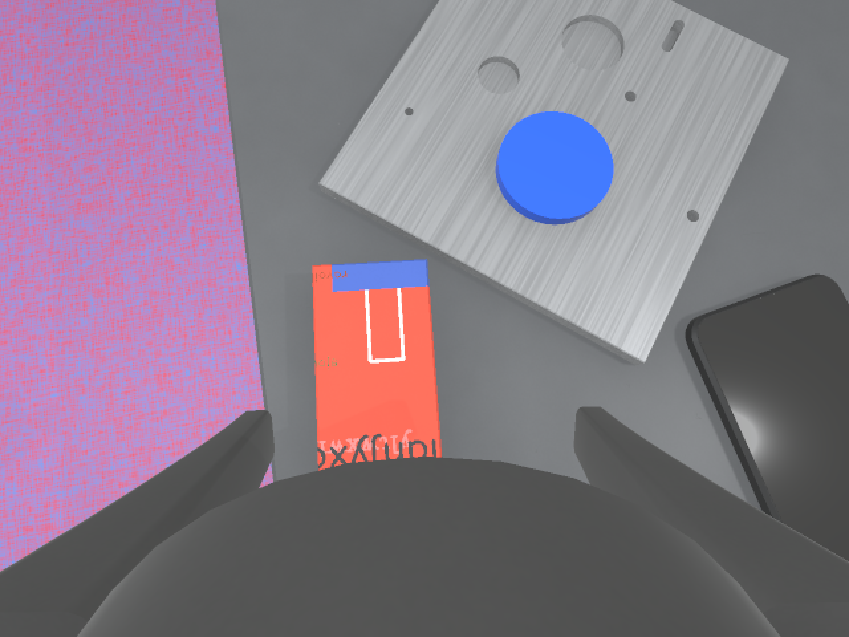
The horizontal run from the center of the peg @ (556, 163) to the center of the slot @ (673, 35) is 4 inches.
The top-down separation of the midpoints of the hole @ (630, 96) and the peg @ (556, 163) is 2 inches.
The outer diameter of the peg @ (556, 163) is 2 inches.
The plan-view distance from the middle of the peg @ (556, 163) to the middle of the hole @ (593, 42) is 3 inches.
